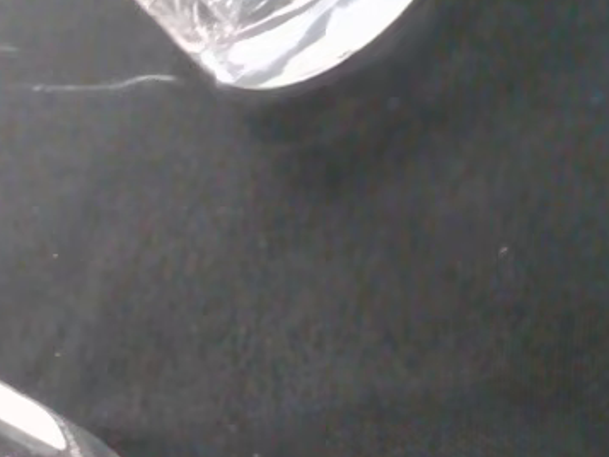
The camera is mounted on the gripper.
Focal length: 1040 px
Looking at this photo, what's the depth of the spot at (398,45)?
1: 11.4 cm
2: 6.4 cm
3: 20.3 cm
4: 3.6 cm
3

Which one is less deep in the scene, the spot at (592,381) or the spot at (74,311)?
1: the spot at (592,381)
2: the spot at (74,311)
1

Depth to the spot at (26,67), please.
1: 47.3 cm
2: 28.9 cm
2

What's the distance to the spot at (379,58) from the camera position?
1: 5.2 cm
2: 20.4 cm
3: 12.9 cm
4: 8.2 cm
2

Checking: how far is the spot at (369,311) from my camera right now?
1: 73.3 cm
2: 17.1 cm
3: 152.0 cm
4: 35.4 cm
2

